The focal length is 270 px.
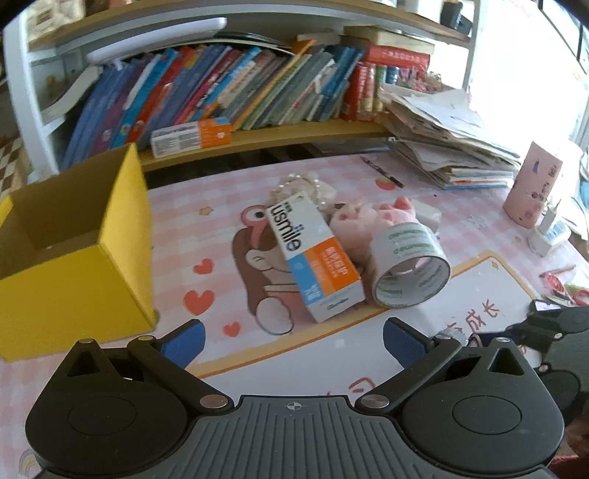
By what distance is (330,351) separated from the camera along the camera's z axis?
0.241 meters

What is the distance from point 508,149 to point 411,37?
351mm

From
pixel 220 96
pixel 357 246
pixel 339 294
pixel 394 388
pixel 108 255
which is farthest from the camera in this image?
pixel 220 96

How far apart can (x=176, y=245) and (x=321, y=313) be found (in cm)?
20.7

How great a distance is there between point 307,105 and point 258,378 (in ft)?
1.737

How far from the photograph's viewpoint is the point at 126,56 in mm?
308

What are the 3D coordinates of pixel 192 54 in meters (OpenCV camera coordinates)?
(-0.185, -0.356, 0.369)

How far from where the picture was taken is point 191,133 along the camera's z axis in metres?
0.424

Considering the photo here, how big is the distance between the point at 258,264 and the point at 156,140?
0.991ft

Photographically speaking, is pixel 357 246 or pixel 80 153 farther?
pixel 80 153

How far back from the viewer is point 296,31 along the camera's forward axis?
50.3 centimetres

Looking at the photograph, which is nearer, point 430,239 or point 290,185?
point 430,239

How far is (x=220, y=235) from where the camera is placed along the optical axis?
34.6 centimetres

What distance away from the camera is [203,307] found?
268mm

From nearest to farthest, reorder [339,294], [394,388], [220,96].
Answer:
[394,388]
[339,294]
[220,96]

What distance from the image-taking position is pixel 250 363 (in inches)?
9.05

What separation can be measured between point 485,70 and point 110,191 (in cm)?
85.2

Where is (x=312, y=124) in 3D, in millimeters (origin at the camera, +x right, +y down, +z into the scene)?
(36, -281, 551)

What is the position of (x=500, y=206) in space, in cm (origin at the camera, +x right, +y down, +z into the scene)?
(42.5, -9.9, 44.9)

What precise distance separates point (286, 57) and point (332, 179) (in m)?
0.269

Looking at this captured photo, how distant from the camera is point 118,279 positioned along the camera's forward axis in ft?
0.603

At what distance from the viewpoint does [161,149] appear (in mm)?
417

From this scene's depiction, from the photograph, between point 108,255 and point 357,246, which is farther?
point 357,246
